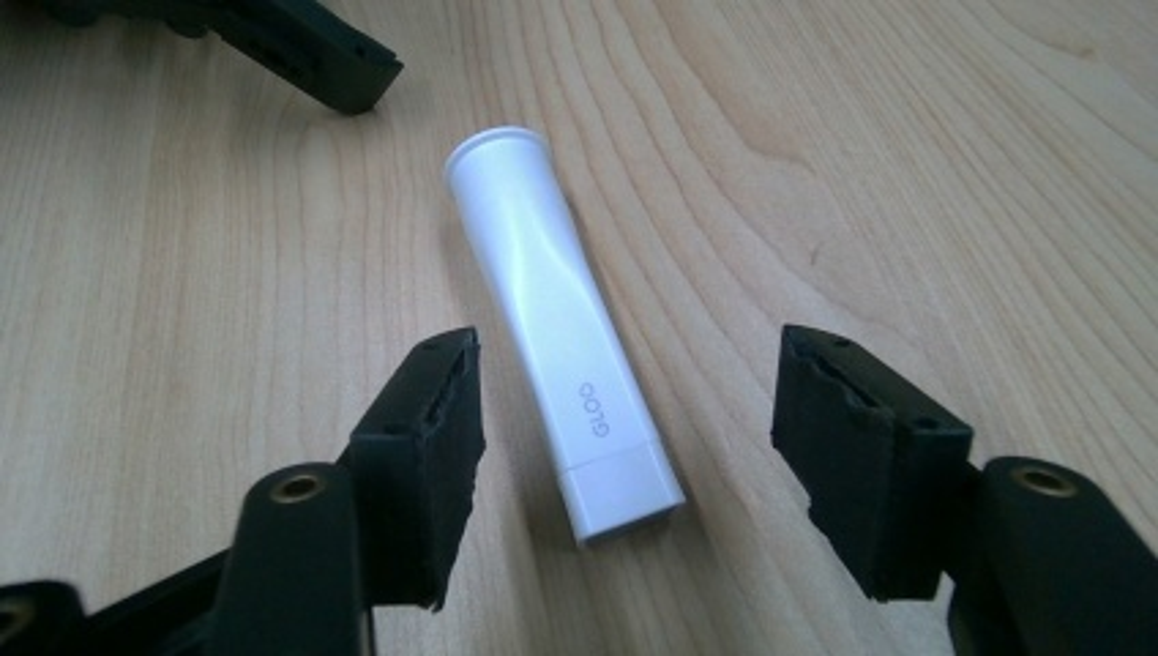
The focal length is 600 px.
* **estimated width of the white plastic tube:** 0.018 metres
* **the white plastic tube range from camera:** 0.101 metres
